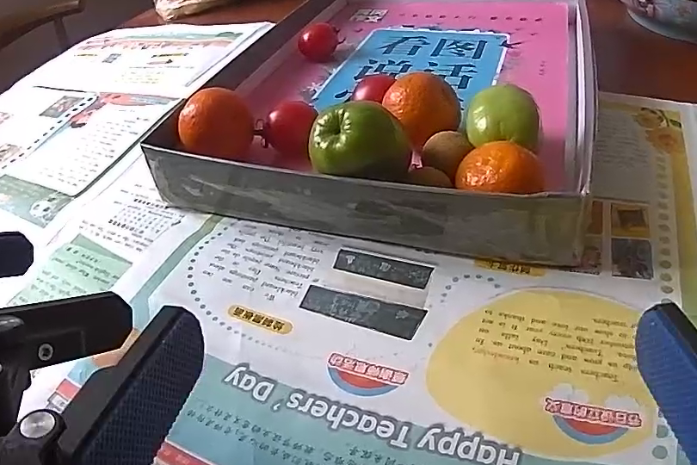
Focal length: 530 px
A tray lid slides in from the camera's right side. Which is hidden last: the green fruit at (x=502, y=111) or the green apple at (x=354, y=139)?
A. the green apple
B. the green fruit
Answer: A
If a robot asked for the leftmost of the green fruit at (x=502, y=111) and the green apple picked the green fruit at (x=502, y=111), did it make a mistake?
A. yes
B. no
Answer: A
